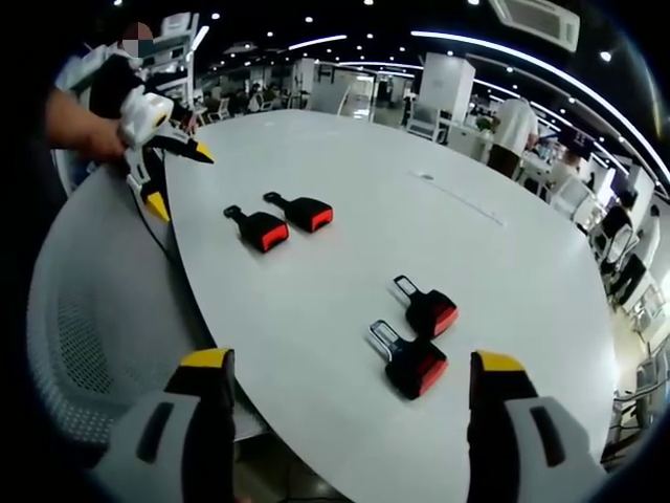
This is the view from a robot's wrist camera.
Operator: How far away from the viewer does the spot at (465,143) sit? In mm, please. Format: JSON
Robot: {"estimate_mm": 2518}
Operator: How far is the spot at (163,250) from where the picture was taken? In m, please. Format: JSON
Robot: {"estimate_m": 0.287}
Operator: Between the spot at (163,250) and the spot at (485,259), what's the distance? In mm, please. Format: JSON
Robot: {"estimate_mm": 557}
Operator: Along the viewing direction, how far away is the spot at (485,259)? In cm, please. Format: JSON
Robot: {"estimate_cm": 33.3}
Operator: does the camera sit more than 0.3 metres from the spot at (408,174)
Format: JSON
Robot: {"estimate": true}
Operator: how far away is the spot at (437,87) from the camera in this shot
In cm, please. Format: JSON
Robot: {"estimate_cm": 343.8}
